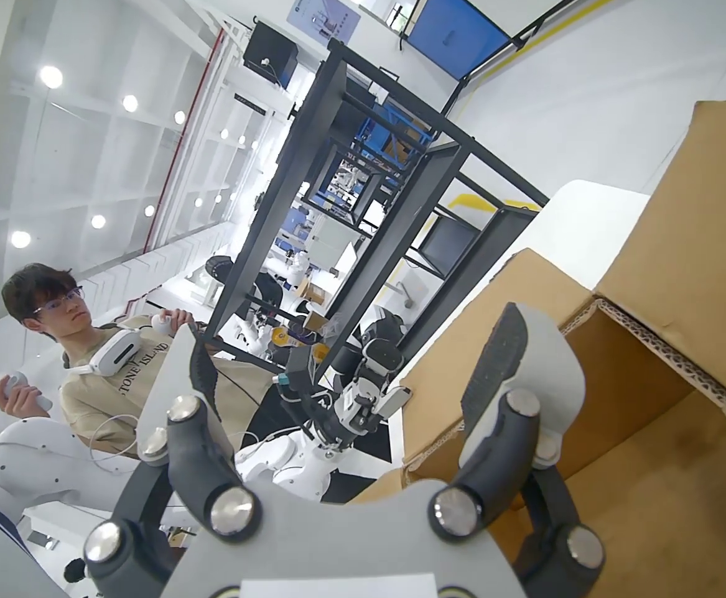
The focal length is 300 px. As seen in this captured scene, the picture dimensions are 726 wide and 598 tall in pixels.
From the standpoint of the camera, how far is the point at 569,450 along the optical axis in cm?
28.5

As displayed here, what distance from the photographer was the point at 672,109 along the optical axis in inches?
39.83

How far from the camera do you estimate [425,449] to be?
29.3cm

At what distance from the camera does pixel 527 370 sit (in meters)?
0.077

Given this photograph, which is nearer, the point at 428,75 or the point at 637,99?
the point at 637,99

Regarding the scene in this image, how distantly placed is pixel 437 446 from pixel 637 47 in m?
2.131

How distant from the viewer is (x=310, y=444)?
0.423 meters

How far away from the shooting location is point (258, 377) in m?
0.977

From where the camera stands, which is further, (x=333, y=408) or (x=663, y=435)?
(x=333, y=408)

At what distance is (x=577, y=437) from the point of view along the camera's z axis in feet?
0.906

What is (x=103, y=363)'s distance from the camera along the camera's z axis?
826mm

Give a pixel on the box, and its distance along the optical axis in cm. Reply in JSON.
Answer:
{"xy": [653, 400], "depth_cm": 24.9}

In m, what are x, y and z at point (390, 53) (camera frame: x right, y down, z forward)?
(0.290, -2.641, 3.078)

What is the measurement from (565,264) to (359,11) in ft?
12.667

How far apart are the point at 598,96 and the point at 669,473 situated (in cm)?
192.2

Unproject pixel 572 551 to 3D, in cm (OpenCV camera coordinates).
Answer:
(4.5, 5.4, 6.2)

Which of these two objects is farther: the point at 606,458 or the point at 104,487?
the point at 104,487

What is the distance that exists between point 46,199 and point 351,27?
4.257 meters
